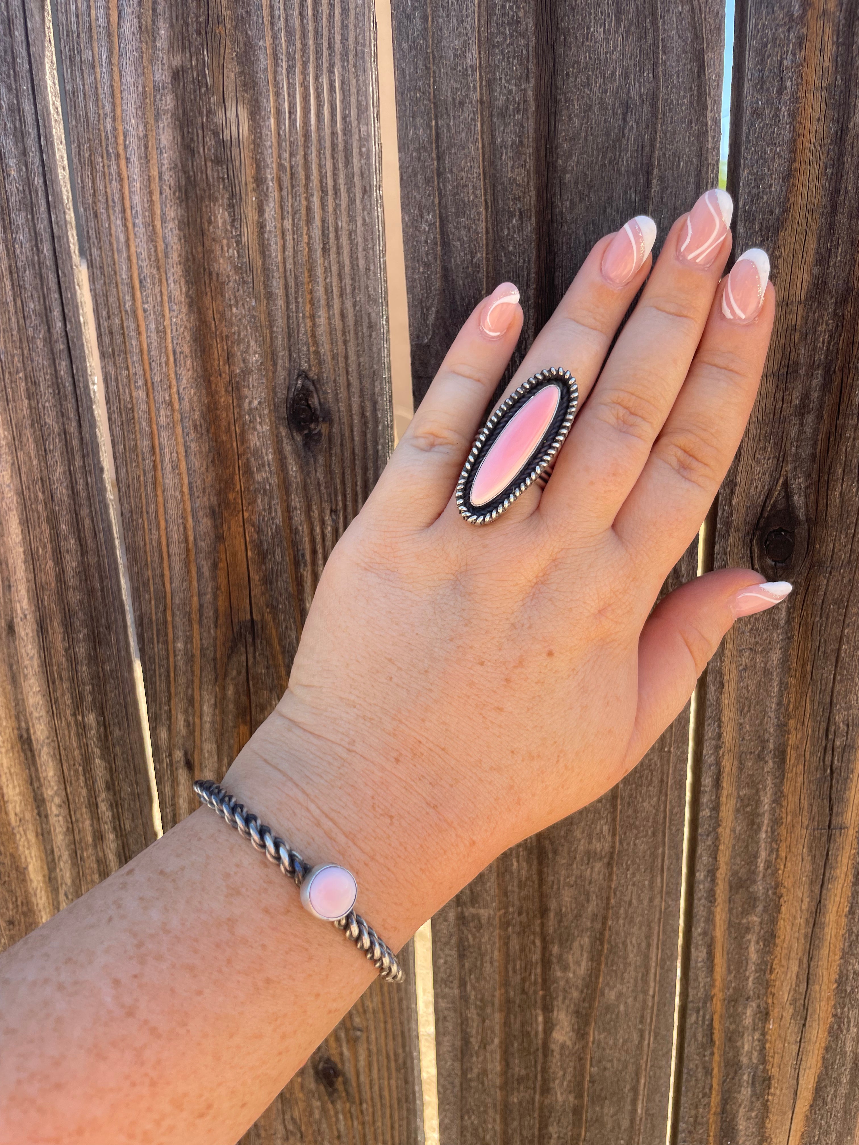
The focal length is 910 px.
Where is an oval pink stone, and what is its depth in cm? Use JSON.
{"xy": [514, 444], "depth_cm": 22.5}
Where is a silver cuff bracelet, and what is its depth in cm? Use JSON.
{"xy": [310, 881], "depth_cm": 20.6}
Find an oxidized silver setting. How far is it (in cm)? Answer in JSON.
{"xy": [536, 457], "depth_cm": 22.7}
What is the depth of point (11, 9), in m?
0.257
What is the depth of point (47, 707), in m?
0.312
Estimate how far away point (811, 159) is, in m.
0.239
